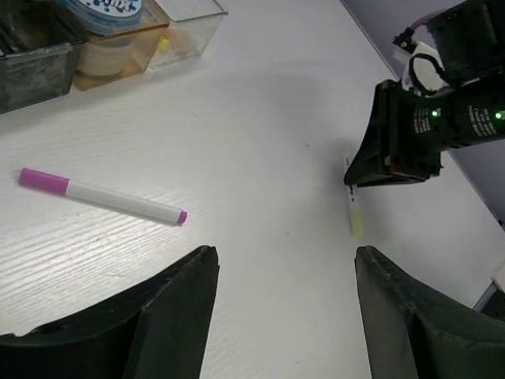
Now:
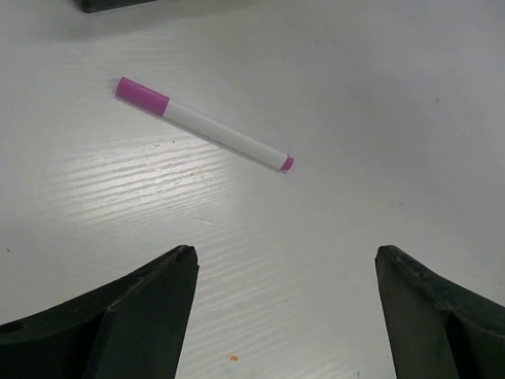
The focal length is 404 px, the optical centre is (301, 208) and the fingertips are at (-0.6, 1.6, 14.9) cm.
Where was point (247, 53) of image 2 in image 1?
[134, 132]
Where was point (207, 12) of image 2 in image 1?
[93, 104]
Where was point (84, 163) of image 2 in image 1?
out of view
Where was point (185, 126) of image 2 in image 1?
[86, 200]
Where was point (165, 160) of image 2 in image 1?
[71, 231]
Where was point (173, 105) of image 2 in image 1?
[73, 184]
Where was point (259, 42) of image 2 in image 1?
[144, 122]
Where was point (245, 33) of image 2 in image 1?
[130, 116]
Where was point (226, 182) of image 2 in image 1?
[131, 241]
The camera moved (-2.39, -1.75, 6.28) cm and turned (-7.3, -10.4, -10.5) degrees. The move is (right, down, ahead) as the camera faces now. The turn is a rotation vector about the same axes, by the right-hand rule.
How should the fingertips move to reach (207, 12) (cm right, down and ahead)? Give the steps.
In image 1: (93, 104)
Lens distortion: small
Without the rotation = (93, 104) rotated by (7.3, 10.4, 10.5) degrees = (197, 27)
Disparity in y = 27 - 12 = 15 px
Pixels from centre = 27 - 208 = -181 px
Depth = (focal length * move down - pixels from centre * move ahead) / disparity = (404 * (-1.75) - (-181) * 6.28) / 15 = (-707 - (-1136.68)) / 15 = 429.68 / 15 = 28.6 cm
Right of the camera ≈ -6.7 cm
Down from the camera ≈ -14.1 cm
From the fingertips = (right, down, depth) - fingertips = (-6.7, -14.1, 28.6) - (-0.6, 1.6, 14.9) = (-6.1, -15.7, 13.7) cm
If I closed now, would that point be between the fingertips? no
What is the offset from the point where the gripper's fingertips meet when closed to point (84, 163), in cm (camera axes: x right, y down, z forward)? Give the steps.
In image 1: out of view, so can't triangulate
Estimated depth ≈ 22.9 cm
Right of the camera = (x - centre x) * depth / focal length = (84 - 301) * 22.9 / 404 = -12.3 cm
Down from the camera = (y - centre y) * depth / focal length = (163 - 208) * 22.9 / 404 = -2.6 cm
From the fingertips = (right, down, depth) - fingertips = (-12.3, -2.6, 22.9) - (-0.6, 1.6, 14.9) = (-11.7, -4.2, 8.0) cm
If I closed now, would that point be between the fingertips? no
